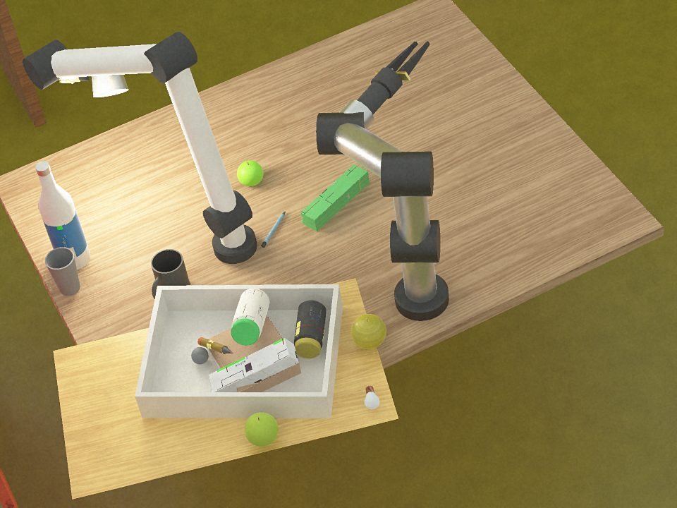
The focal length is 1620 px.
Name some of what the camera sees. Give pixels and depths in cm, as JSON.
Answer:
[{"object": "ball", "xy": [199, 355], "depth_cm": 345.5}, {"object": "jar", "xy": [309, 329], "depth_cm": 343.4}]

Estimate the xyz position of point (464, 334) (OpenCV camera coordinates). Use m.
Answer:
(0.329, 0.209, 4.243)

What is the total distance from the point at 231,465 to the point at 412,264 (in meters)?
0.93

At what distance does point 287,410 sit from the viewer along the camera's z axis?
3.34 meters

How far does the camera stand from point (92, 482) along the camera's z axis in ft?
10.86

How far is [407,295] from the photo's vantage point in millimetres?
3489

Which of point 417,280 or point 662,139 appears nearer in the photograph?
point 417,280

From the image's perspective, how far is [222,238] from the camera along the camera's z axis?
143.50 inches

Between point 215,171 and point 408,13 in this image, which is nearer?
point 215,171

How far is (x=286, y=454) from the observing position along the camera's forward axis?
4050mm

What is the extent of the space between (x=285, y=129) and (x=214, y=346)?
0.74 metres

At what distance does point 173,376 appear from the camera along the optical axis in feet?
11.38

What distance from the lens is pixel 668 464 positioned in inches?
153.76

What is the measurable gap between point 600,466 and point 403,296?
0.77m

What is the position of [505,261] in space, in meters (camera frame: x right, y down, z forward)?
(0.368, 0.016, 3.584)

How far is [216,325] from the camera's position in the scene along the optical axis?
139.72 inches

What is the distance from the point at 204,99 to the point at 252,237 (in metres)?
0.54
